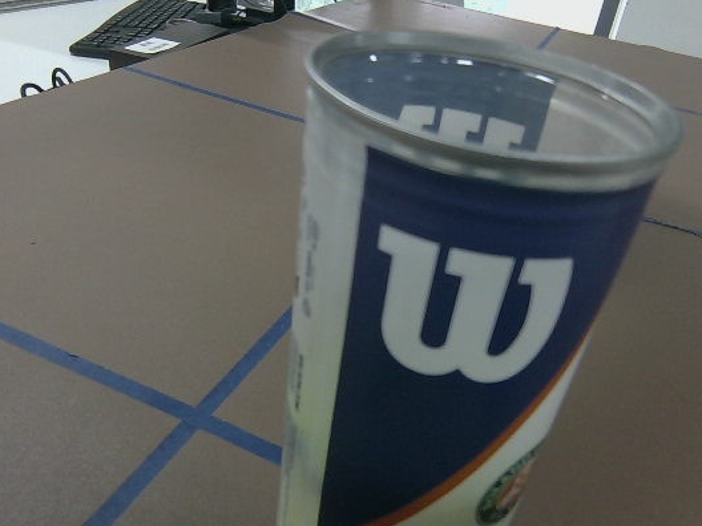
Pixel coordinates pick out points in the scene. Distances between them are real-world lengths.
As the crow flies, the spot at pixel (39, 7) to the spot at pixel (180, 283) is 1186 mm.
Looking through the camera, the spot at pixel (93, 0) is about 1413 mm away.
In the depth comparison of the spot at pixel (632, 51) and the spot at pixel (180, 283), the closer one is the spot at pixel (180, 283).
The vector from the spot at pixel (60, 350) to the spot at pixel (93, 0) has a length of 1323 mm.
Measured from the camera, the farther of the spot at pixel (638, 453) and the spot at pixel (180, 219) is the spot at pixel (180, 219).
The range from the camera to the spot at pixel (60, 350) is 343 mm.
